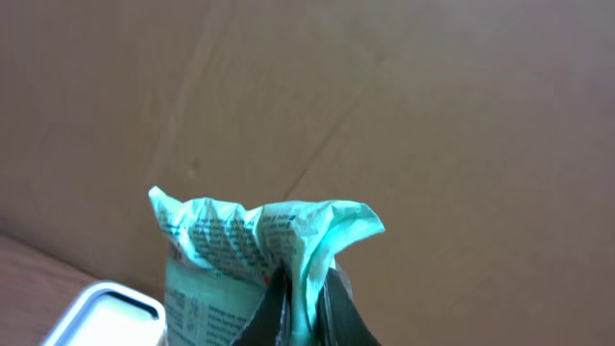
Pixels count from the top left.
The depth of the spot at (588, 118) is 26 centimeters.
The spot at (561, 38) has a depth from the camera of 24 centimeters.
Comparing the spot at (389, 263) and the spot at (586, 76), the smaller distance from the camera belongs to the spot at (586, 76).
